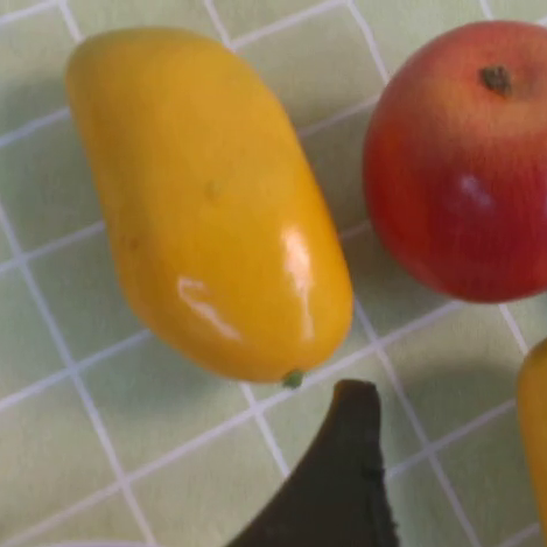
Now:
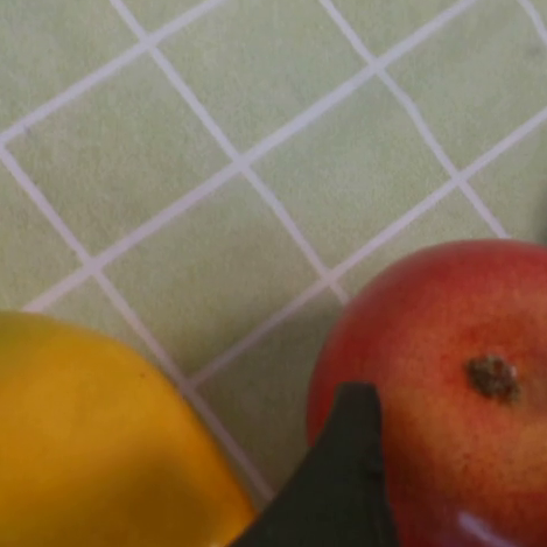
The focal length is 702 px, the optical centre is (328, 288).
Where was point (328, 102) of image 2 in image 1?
out of view
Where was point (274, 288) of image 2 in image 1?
[353, 86]
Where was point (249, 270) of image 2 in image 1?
[337, 69]
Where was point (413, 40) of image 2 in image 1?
out of view
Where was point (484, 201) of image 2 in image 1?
hidden
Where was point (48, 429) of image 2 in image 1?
[205, 81]
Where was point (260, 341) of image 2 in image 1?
[337, 120]
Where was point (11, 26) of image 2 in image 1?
out of view
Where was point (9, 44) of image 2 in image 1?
out of view
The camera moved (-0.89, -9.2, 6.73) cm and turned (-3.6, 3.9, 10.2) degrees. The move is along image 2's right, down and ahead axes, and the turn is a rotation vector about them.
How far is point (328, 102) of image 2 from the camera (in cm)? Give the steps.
In image 1: out of view, so can't triangulate
Depth ~ 20.3 cm
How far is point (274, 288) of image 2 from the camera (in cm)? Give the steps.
In image 1: (353, 86)
Lens distortion: small
Without the rotation = (353, 86) rotated by (3.6, -3.9, -10.2) degrees = (264, 40)
Disparity in y = 40 - 288 = -248 px
Pixels from centre = 40 - 288 = -248 px
Depth = (focal length * move down - pixels from centre * move ahead) / disparity = (702 * (-9.2) - (-248) * 6.73) / (-248) = (-6458.4 - (-1669.04)) / (-248) = -4789.36 / (-248) = 19.3 cm
